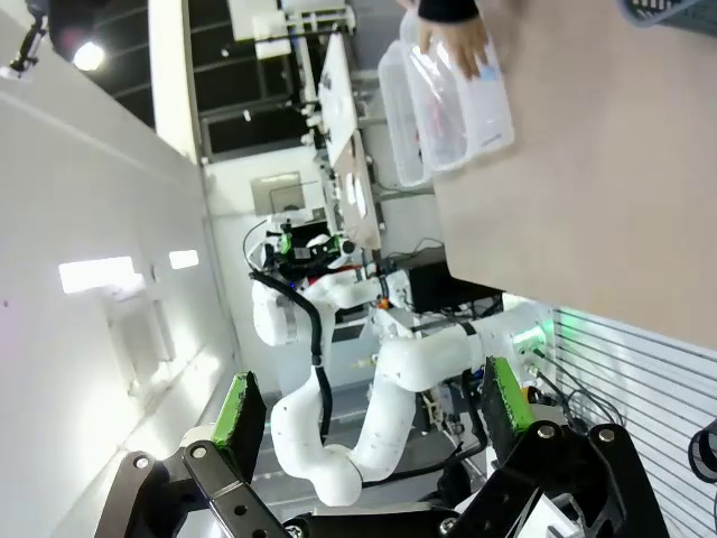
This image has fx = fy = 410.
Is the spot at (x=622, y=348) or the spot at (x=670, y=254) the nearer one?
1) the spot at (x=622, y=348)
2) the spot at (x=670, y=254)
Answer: 2) the spot at (x=670, y=254)
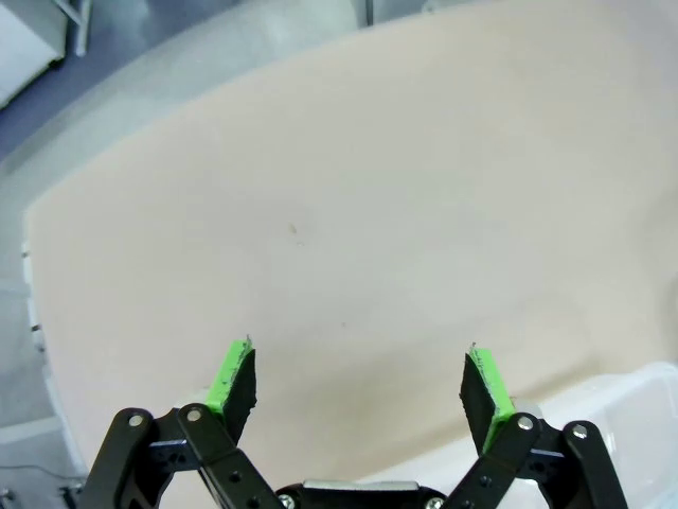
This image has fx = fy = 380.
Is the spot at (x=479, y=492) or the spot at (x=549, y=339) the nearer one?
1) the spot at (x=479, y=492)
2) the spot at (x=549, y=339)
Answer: 1) the spot at (x=479, y=492)
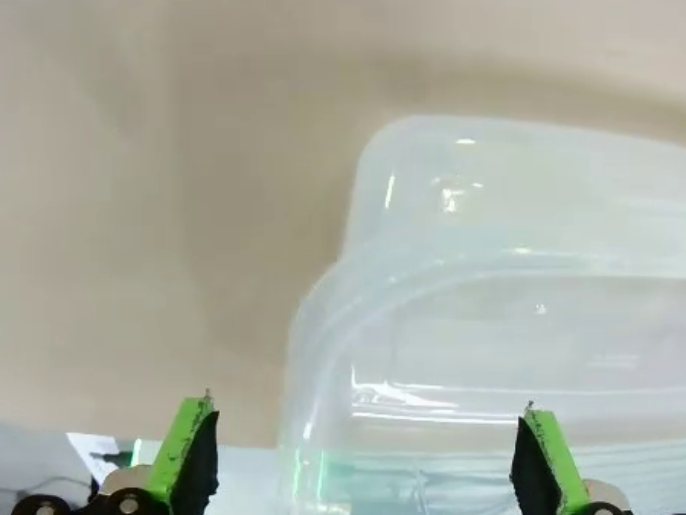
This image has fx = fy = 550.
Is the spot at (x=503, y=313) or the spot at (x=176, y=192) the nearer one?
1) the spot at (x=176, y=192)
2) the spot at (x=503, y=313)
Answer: 1) the spot at (x=176, y=192)
